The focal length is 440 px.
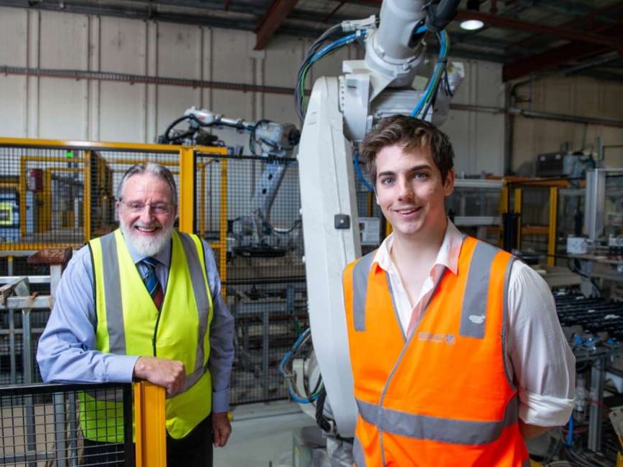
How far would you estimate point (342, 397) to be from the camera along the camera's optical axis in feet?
6.79

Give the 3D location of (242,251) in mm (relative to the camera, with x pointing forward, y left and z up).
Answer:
(4128, 660, -171)

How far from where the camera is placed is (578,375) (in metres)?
3.13

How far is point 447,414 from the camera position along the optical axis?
3.75 feet

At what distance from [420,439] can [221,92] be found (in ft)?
26.1

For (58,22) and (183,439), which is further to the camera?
(58,22)

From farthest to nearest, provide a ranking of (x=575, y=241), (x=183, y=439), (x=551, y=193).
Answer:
1. (x=551, y=193)
2. (x=575, y=241)
3. (x=183, y=439)

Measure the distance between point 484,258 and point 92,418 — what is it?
1.29 m

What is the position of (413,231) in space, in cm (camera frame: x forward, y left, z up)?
(120, -28, 1)

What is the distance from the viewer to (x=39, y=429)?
2341 millimetres

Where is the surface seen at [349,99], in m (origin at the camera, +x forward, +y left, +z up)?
(2.17, -0.18, 0.66)

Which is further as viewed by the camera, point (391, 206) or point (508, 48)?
point (508, 48)

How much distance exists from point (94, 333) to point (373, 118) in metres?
1.60

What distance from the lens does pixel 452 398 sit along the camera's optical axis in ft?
3.71

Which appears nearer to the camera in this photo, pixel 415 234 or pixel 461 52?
pixel 415 234

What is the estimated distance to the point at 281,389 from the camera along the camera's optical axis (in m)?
4.32

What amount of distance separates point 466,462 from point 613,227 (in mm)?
4570

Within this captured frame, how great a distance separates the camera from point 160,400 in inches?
45.8

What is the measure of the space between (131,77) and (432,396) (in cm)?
802

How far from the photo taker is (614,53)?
9.08 meters

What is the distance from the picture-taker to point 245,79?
836 centimetres

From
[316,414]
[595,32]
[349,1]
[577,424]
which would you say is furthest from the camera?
[595,32]

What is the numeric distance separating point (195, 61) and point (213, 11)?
0.93 metres
